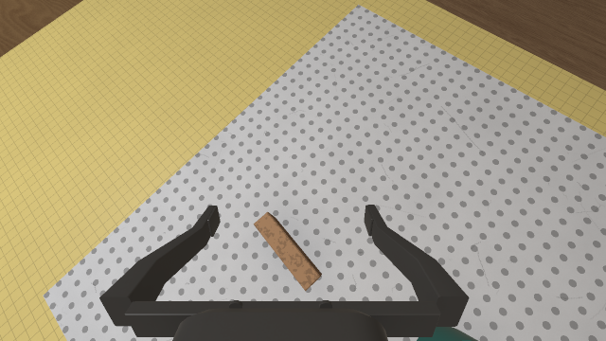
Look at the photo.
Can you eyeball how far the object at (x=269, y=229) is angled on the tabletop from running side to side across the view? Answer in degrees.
49°

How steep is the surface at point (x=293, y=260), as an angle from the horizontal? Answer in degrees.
0°

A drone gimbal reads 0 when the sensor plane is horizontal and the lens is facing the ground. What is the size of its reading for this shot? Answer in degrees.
20°

